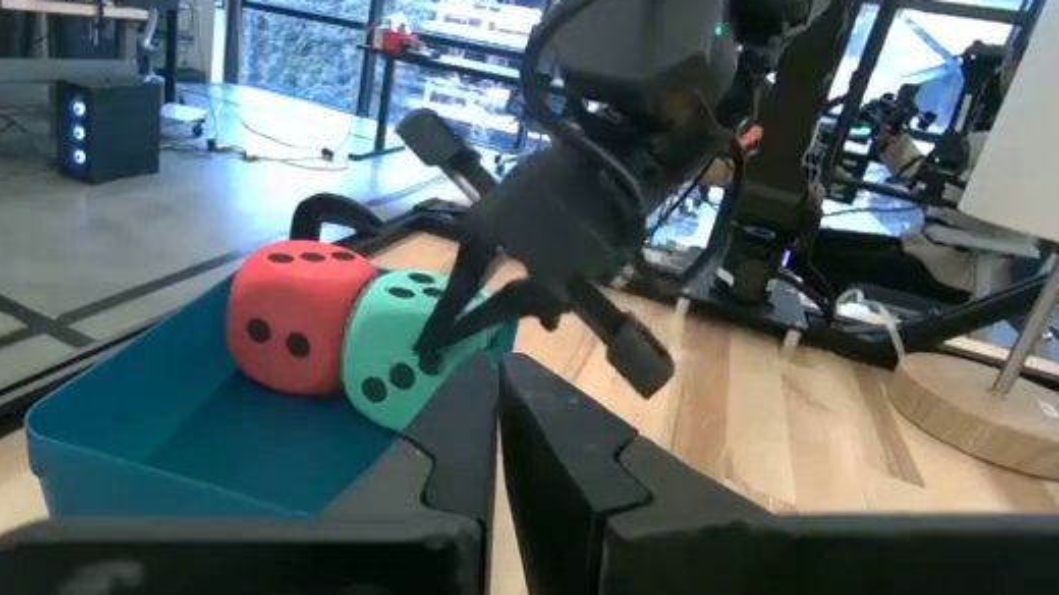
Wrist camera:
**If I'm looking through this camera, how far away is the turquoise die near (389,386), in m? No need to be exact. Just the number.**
0.40

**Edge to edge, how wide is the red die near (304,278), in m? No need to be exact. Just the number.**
0.07

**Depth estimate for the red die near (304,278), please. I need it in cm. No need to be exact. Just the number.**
40

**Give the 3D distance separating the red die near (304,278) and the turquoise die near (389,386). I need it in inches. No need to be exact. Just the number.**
3

